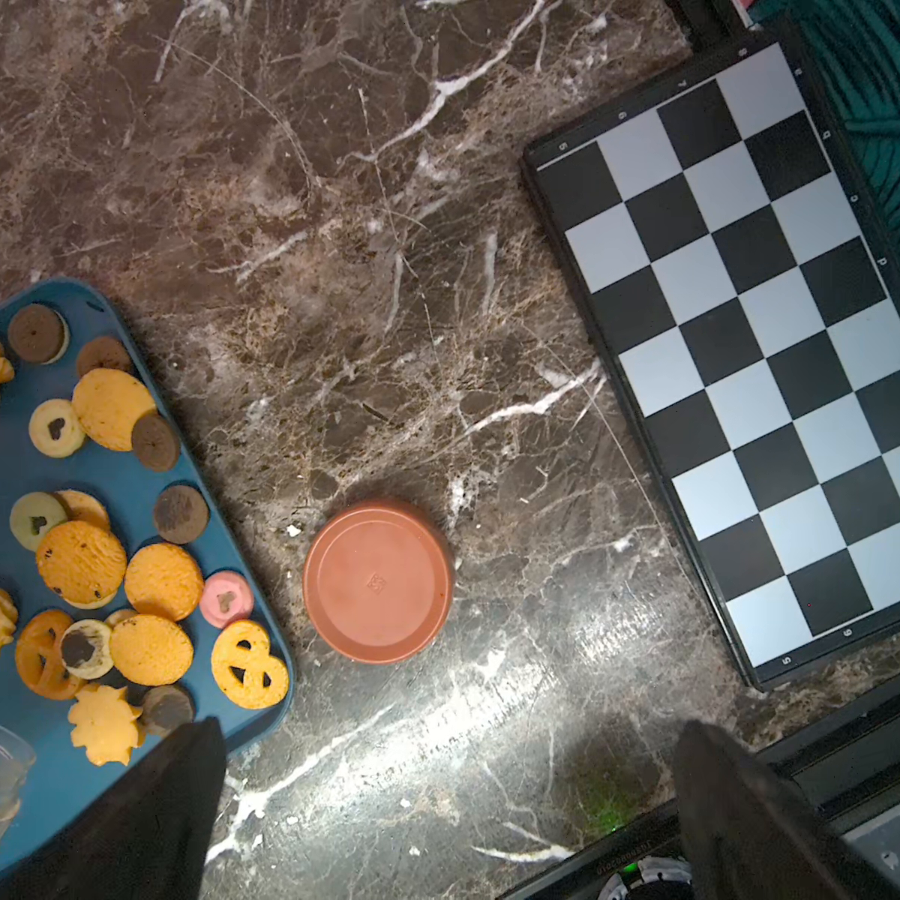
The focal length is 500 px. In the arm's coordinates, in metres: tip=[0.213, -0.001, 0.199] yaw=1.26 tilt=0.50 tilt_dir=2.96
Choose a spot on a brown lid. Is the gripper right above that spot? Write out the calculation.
Brown lid: at (379, 560)
Going straight down, the gripper lands at: (472, 571)
Offset right in the image ≈ -0.049 m
Offset up in the image ≈ 0.007 m
Image right, in the arm's axes = (cos(yaw), sin(yaw)) = (cos(1.26), sin(1.26)) = (0.306, 0.952)
Image up, in the arm's axes = (-sin(yaw), cos(yaw)) = (-0.952, 0.306)
Move = offset right * image right + offset up * image up = -0.049 * (0.306, 0.952) + 0.007 * (-0.952, 0.306) = (-0.022, -0.045) m
Target = tip + move = (0.213, -0.001) + (-0.022, -0.045) = (0.191, -0.046) m
Length of the move = sqrt((-0.022)^2 + (-0.045)^2) = 0.050 m
Lined up (within 0.02 m)? 0.050 >= 0.02, so no
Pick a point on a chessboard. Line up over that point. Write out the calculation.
Chessboard: at (809, 436)
Going straight down, the gripper lands at: (472, 571)
Offset right in the image ≈ 0.164 m
Offset up in the image ≈ 0.068 m
Image right, in the arm's axes = (cos(yaw), sin(yaw)) = (cos(1.26), sin(1.26)) = (0.306, 0.952)
Image up, in the arm's axes = (-sin(yaw), cos(yaw)) = (-0.952, 0.306)
Move = offset right * image right + offset up * image up = 0.164 * (0.306, 0.952) + 0.068 * (-0.952, 0.306) = (-0.015, 0.177) m
Target = tip + move = (0.213, -0.001) + (-0.015, 0.177) = (0.198, 0.176) m
Length of the move = sqrt((-0.015)^2 + 0.177^2) = 0.178 m
Lined up before moving (within 0.02 m)? 0.178 >= 0.02, so no
